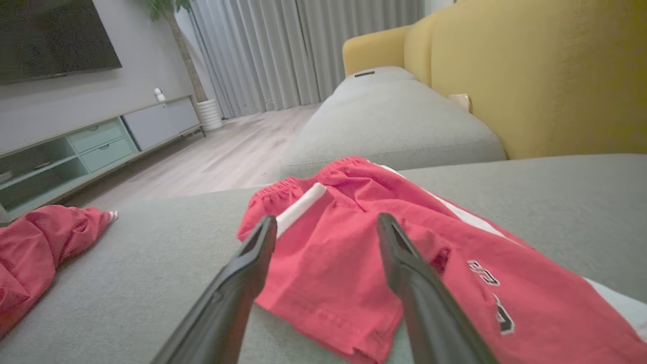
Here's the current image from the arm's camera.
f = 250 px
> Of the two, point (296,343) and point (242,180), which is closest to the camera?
Point (296,343), by the look of it.
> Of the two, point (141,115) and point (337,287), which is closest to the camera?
Point (337,287), by the look of it.
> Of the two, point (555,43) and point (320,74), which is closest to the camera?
Point (555,43), by the look of it.
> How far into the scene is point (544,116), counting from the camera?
Point (544,116) sits about 46.3 cm away.
